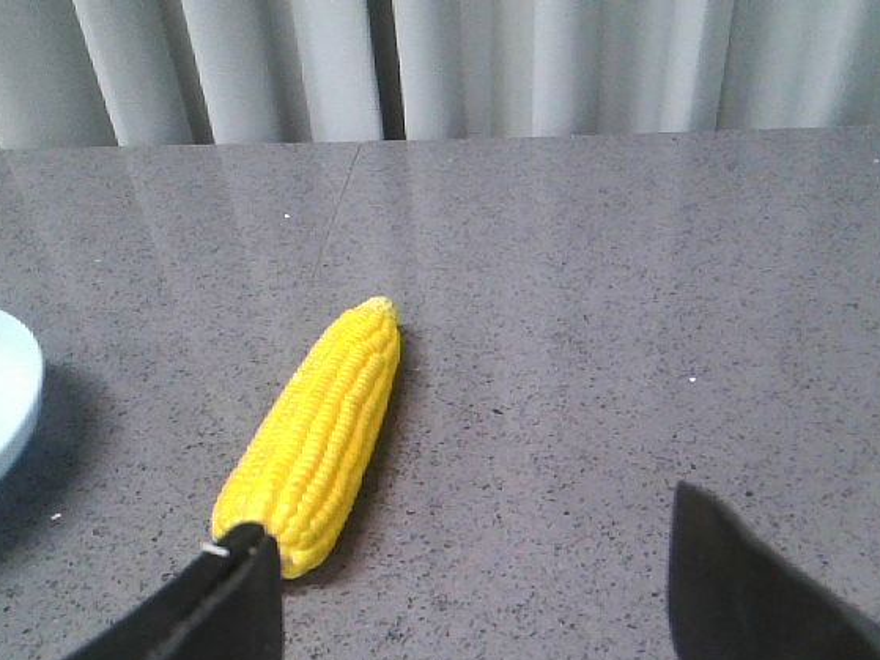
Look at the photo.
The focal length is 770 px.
Operator: As a diptych made by cutting this image in two, which panel omits the corn, left or right?
Robot: right
Operator: Which side of the gripper, from the camera's view, would an incorrect description put the corn on, right or left?
Robot: right
